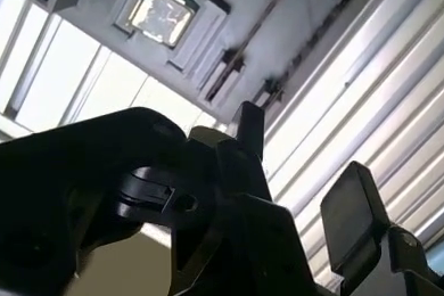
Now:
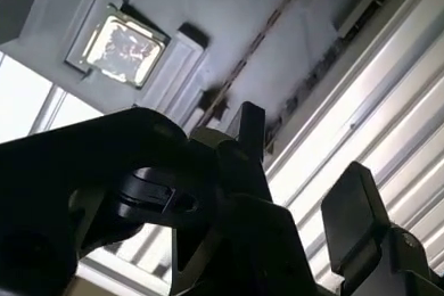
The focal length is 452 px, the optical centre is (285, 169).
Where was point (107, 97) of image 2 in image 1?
[146, 55]
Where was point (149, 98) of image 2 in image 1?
[180, 56]
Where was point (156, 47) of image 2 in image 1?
[188, 13]
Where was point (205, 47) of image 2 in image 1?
[228, 12]
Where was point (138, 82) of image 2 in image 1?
[171, 42]
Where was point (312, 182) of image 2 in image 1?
[313, 131]
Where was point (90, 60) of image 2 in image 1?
[134, 23]
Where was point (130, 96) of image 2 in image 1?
[164, 54]
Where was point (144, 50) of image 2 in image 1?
[178, 15]
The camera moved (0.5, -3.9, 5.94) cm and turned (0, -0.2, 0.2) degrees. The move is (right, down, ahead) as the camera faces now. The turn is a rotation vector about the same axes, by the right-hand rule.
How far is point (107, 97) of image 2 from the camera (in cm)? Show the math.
Match in image 1: (146, 55)
Lens distortion: small
With the camera's turn undone = (146, 55) rotated by (0, 0.2, -0.2) degrees = (147, 56)
Parallax in y = 56 - 97 = -41 px
Pixels from centre = 56 - 169 = -113 px
Depth = (focal length * move down - pixels from centre * move ahead) / parallax = (452 * (-3.9) - (-113) * 5.94) / (-41) = (-1762.8 - (-671.22)) / (-41) = -1091.58 / (-41) = 26.6 cm
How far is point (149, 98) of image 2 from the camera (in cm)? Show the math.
Match in image 1: (180, 56)
Lens distortion: small
With the camera's turn undone = (180, 56) rotated by (0, 0.2, -0.2) degrees = (181, 56)
Parallax in y = 56 - 98 = -42 px
Pixels from centre = 56 - 169 = -113 px
Depth = (focal length * move down - pixels from centre * move ahead) / parallax = (452 * (-3.9) - (-113) * 5.94) / (-42) = (-1762.8 - (-671.22)) / (-42) = -1091.58 / (-42) = 26.0 cm
